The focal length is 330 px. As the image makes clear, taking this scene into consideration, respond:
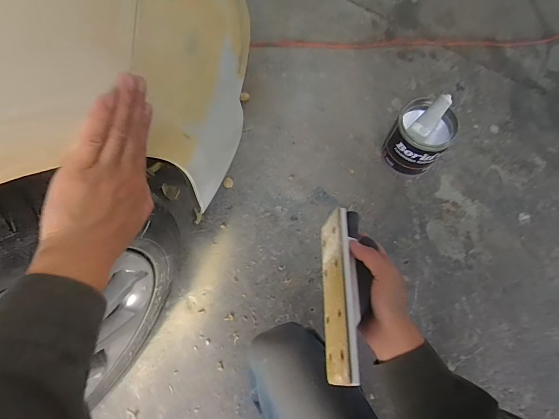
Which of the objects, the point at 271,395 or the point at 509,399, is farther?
the point at 509,399

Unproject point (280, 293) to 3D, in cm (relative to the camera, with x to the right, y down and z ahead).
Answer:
(0.3, 20.9, 83.0)

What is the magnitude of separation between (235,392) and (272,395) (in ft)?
0.99

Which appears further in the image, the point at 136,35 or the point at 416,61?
the point at 416,61

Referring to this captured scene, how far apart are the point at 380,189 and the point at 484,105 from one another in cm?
49.8

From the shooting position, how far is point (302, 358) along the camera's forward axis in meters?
0.49

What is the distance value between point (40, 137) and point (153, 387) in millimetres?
681

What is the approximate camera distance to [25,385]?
0.20 m

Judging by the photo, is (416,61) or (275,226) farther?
(416,61)

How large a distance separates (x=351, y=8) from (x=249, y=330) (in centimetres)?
109.8

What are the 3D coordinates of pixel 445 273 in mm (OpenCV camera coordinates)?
(432, 166, 871)

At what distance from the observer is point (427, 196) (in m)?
0.95

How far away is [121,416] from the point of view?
734 mm

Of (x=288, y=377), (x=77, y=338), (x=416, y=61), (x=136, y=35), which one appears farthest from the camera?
(x=416, y=61)

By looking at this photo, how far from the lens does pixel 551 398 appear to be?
785 millimetres

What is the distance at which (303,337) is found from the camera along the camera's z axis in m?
0.52

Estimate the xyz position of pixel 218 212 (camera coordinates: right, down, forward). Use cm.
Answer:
(-16.3, 0.8, 89.9)

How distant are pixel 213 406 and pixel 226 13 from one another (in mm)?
755

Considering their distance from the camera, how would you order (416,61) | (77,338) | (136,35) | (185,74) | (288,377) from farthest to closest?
(416,61) > (288,377) > (185,74) > (136,35) > (77,338)

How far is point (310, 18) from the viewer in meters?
1.15

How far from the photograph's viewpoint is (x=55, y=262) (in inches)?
10.10

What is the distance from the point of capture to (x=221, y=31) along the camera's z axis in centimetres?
45.0

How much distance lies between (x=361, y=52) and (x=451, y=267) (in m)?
0.73
